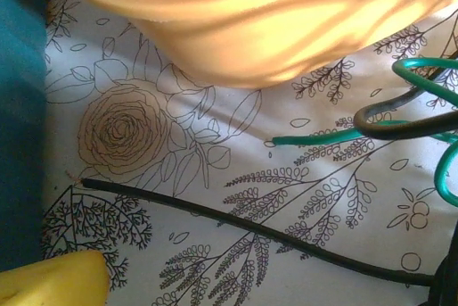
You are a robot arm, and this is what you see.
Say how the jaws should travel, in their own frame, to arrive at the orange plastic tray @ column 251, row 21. Left: 0.7 centimeters / up: 6.1 centimeters / forward: 1.5 centimeters
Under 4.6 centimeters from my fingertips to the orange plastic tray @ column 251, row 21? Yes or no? No
